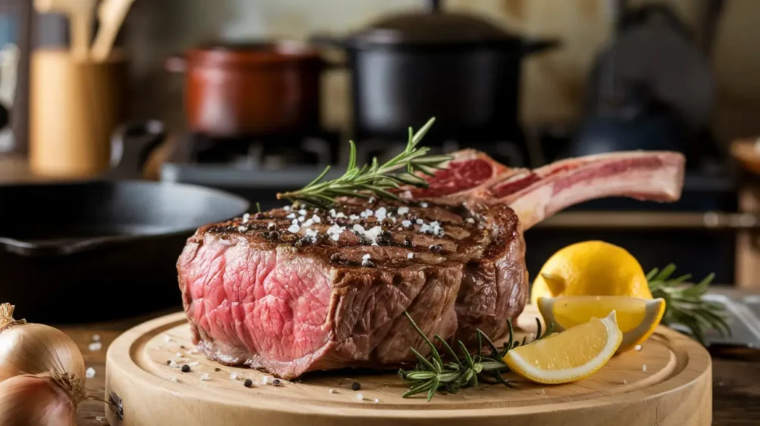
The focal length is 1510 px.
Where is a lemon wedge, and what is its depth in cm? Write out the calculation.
Location: (600, 306)
Edge pixels: (538, 306), (661, 319)
Apparent span = √((661 − 538)² + (319 − 306)²) = 124 px
Actual span ≈ 8.3 cm
Distance = focal length × actual span / apparent span = 1510 × 8.3 / 124 = 101.1 cm
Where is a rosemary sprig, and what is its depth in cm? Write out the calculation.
Location: (373, 175)
Edge pixels: (277, 198), (449, 156)
Apparent span = √((449 − 277)² + (198 − 156)²) = 177 px
Actual span ≈ 12.4 cm
Distance = focal length × actual span / apparent span = 1510 × 12.4 / 177 = 105.8 cm
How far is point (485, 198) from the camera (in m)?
1.083
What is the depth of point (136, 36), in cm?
202.4
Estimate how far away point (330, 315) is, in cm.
94.6
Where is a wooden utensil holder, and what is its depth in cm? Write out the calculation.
Location: (74, 113)
Edge pixels: (62, 177), (82, 61)
Apparent span = √((82 − 62)² + (177 − 61)²) = 118 px
Actual span ≈ 14.2 cm
Distance = focal length × actual span / apparent span = 1510 × 14.2 / 118 = 181.7 cm
